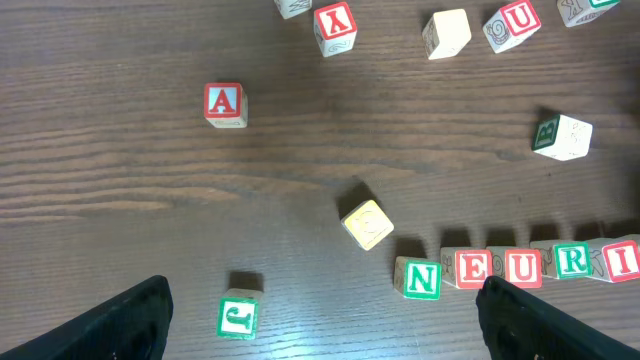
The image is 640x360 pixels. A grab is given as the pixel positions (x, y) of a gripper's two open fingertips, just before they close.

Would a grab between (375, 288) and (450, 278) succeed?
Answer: No

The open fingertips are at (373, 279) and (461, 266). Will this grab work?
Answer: No

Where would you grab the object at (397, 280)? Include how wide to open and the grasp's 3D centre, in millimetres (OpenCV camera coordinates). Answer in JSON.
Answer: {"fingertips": [[411, 313], [414, 236]], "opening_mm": 65, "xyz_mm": [78, 81, 280]}

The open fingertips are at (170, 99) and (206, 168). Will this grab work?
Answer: No

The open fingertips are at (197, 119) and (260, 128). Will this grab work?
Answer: Yes

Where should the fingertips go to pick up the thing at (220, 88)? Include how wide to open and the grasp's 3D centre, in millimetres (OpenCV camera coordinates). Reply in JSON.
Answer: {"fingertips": [[201, 111], [260, 110]], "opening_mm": 52, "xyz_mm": [-82, -62, 288]}

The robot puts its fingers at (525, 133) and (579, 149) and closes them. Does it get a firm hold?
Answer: Yes

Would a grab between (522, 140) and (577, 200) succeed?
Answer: No

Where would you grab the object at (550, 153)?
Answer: [[526, 110], [580, 170]]

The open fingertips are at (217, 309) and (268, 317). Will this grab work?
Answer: Yes

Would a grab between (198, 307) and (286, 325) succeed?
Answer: Yes

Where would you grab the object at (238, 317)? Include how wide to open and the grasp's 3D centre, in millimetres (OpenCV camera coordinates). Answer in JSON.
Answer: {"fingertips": [[212, 305], [275, 314]], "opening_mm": 53, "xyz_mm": [-66, 108, 270]}

